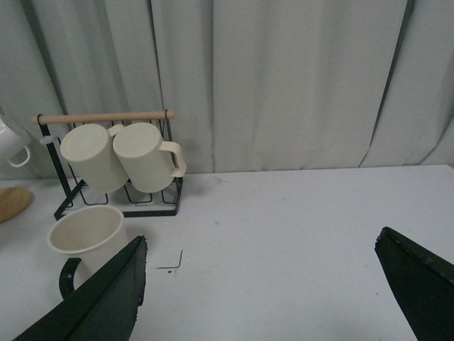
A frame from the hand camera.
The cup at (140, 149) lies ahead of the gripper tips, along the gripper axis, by 306 millimetres.
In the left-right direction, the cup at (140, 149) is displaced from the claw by 138 millimetres to the left.
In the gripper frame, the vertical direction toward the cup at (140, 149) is down.
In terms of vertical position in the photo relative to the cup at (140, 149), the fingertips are further down.
